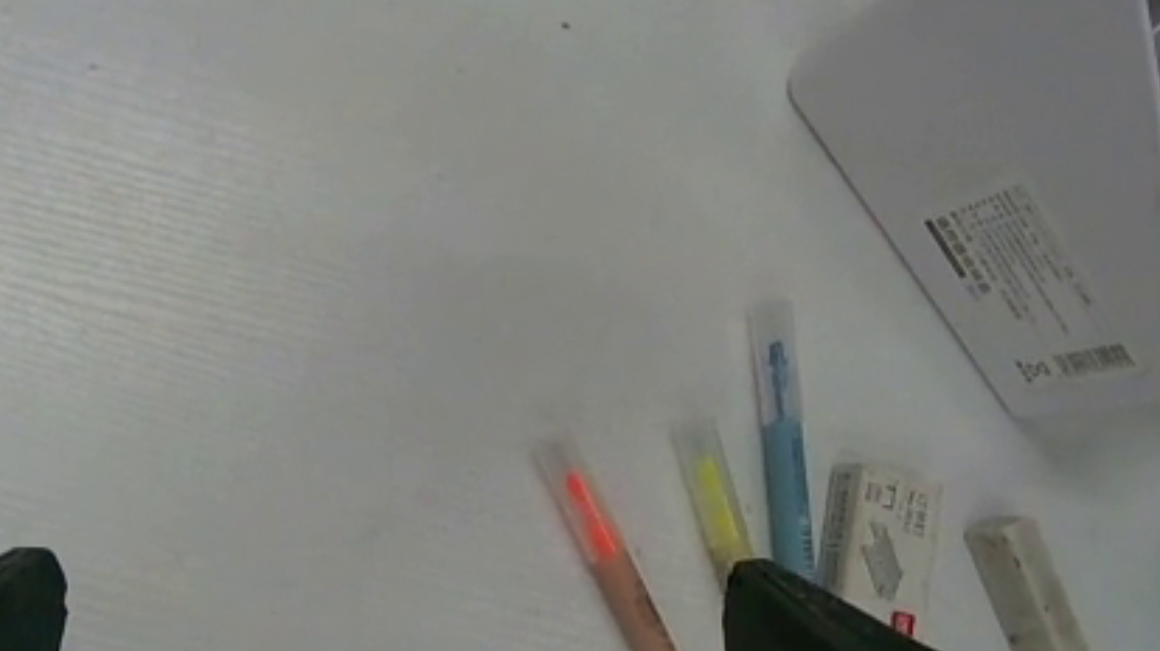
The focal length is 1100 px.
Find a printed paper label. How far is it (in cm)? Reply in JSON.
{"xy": [1035, 301], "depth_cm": 32.4}
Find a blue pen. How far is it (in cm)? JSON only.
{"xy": [770, 321], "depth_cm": 34.3}
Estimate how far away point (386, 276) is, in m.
0.315
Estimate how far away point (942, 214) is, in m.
0.332
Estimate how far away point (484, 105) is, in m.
0.330
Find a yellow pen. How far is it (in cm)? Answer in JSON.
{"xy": [697, 441], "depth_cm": 33.2}
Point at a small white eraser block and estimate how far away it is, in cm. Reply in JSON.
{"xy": [1015, 568], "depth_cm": 33.8}
